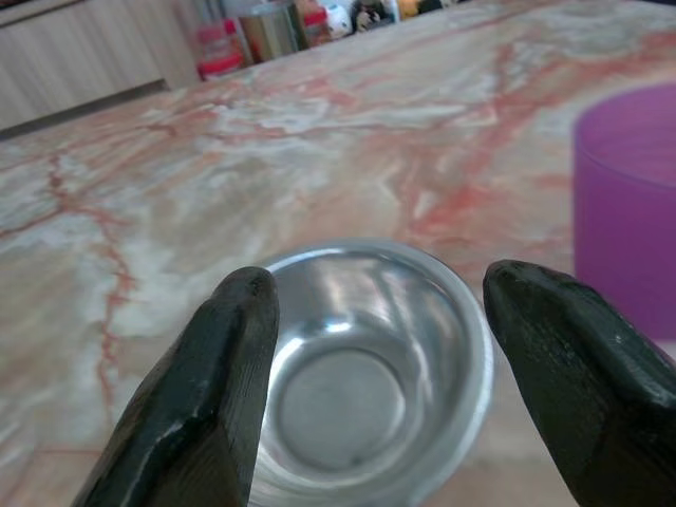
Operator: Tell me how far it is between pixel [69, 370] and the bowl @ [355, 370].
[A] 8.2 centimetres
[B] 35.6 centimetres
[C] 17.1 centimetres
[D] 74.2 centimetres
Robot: C
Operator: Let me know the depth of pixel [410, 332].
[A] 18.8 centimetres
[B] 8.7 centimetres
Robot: A
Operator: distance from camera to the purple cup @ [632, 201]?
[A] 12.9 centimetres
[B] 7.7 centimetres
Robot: A
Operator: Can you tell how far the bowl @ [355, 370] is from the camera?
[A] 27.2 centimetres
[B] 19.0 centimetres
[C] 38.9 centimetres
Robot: B
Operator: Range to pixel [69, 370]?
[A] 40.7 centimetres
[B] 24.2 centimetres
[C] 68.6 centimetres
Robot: B
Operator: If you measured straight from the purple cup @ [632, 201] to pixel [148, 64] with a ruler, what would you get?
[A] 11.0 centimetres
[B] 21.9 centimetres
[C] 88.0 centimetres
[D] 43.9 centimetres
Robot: C
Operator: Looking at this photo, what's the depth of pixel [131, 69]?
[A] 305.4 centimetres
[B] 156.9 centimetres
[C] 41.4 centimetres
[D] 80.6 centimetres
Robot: D
